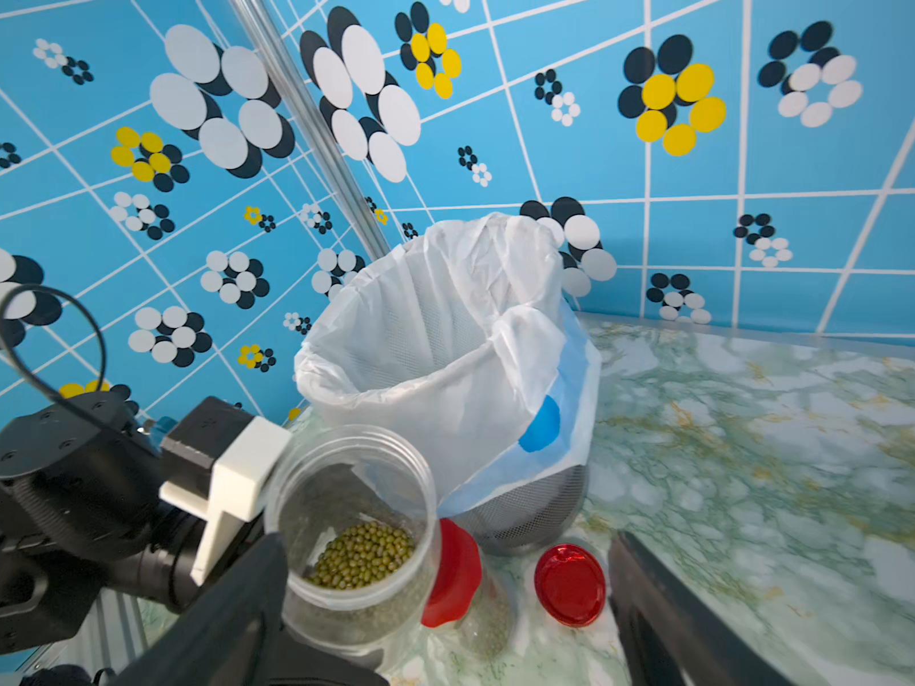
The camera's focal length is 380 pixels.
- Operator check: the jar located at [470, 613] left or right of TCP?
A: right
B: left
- A
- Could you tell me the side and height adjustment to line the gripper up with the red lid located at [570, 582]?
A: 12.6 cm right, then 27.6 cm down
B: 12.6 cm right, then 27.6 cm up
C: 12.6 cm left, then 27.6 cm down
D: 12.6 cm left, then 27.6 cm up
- A
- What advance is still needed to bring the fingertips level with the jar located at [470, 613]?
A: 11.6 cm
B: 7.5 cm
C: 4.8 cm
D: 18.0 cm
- A
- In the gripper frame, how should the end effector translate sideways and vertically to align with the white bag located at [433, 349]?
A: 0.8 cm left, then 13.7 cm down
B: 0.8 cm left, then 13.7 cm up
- A
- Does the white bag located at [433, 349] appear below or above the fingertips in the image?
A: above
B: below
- A
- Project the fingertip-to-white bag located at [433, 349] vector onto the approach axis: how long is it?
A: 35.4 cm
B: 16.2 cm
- A
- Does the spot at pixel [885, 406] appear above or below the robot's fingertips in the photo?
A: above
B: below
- A
